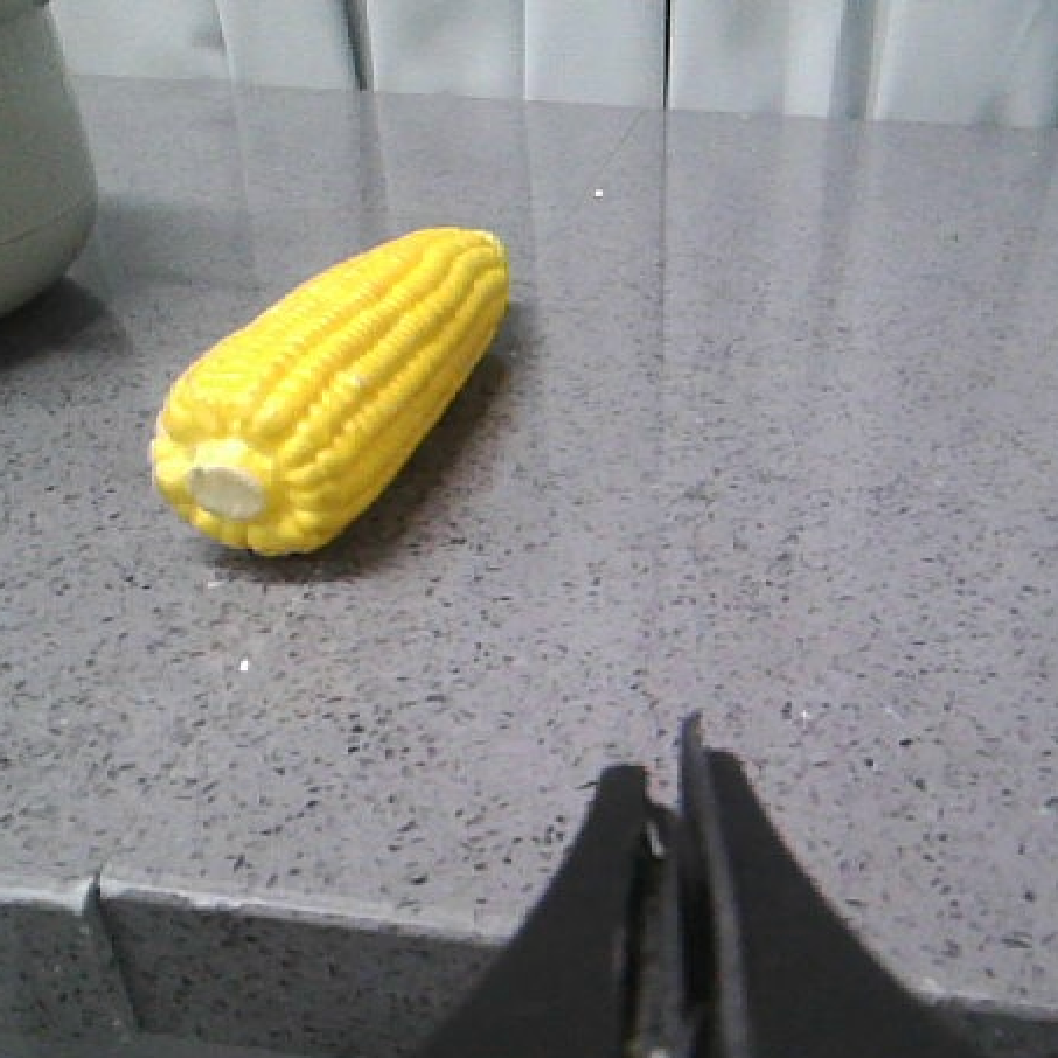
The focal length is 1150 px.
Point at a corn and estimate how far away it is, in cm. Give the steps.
Position in the image: (330, 386)
Opposite edges: (272, 309), (414, 451)
Apparent size = √((414 − 272)² + (451 − 309)²) = 201 px
True size ≈ 4.8 cm
Distance = focal length × true size / apparent size = 1150 × 4.8 / 201 = 27.5 cm
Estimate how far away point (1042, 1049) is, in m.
0.177
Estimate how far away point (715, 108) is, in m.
0.725
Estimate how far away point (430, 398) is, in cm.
30.0
